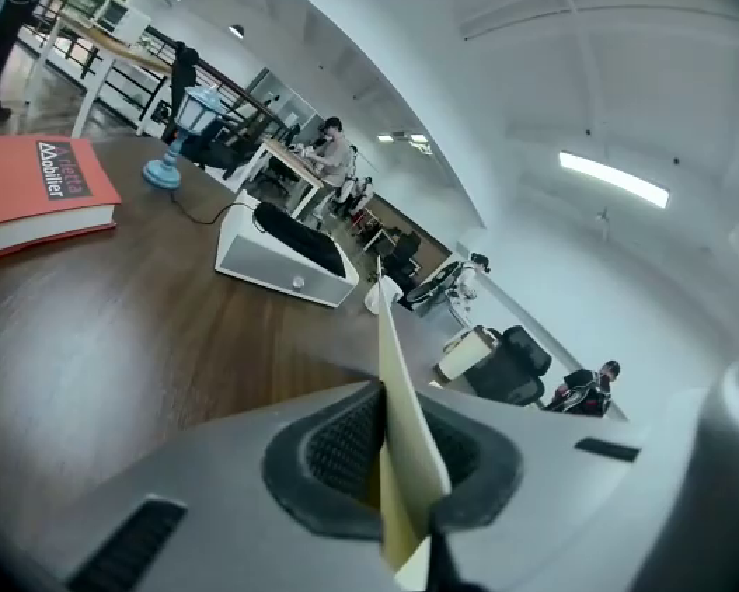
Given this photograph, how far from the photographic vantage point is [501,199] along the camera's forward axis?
294.1 centimetres

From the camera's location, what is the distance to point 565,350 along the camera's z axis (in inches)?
76.60

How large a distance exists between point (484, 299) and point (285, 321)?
326.6 cm

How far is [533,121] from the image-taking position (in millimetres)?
1783

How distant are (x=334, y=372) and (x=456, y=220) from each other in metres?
4.22

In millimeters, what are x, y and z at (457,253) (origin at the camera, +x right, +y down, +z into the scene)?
(1603, -763, 3580)

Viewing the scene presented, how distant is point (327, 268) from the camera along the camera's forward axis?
0.37 metres

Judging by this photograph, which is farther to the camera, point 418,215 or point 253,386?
point 418,215

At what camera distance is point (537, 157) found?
7.003ft

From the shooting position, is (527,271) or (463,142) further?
(527,271)

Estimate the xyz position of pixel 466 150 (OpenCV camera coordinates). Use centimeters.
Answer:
(131.7, -197.4, 232.0)

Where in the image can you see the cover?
(396, 379)

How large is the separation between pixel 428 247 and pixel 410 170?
7.985 ft

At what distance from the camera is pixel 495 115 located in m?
2.05

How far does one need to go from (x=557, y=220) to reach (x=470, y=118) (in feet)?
6.64

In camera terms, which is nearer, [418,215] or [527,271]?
[527,271]

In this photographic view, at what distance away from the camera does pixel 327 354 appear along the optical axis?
32.6cm

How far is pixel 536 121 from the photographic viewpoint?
1743 millimetres
